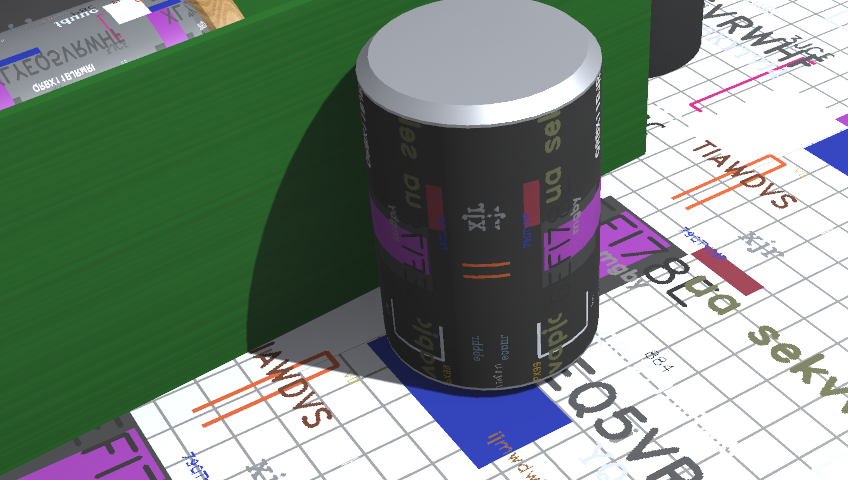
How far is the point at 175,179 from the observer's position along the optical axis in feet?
1.359

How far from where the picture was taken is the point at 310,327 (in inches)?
18.71

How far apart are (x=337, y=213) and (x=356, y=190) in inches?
0.40

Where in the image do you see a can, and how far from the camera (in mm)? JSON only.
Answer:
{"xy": [485, 188], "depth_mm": 389}

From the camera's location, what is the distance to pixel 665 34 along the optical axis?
0.582 metres

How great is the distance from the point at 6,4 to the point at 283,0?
14.9 centimetres

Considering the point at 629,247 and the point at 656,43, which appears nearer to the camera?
the point at 629,247

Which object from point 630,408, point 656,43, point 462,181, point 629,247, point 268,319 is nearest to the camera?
point 462,181

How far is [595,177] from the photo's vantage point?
414 millimetres

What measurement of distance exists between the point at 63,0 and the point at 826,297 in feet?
1.104

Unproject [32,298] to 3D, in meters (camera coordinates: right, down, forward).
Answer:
(-0.117, 0.018, 0.404)

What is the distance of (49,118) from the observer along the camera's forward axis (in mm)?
379

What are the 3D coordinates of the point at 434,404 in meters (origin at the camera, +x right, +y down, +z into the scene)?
(0.003, 0.054, 0.440)

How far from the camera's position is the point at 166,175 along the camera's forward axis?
411 millimetres

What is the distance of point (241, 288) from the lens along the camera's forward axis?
17.77 inches

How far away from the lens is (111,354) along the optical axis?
17.00 inches

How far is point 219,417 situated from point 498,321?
99mm

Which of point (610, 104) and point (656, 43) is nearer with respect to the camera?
point (610, 104)
